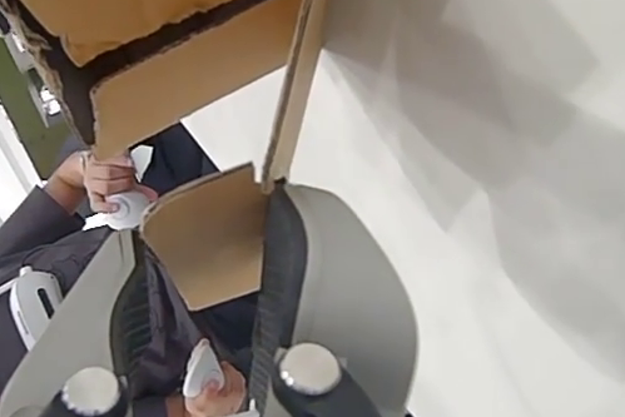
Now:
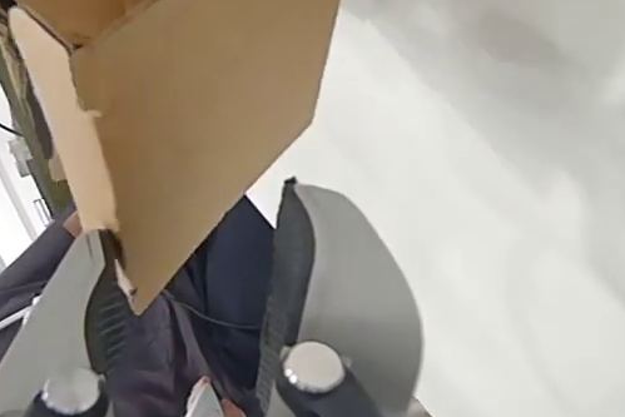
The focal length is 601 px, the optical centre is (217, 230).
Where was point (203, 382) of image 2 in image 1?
[202, 345]
